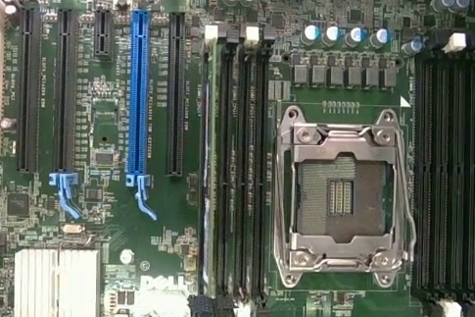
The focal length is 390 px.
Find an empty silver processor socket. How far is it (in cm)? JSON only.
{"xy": [341, 190], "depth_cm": 21.9}
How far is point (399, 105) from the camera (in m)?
0.22
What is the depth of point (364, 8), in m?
0.22
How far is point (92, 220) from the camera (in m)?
0.22
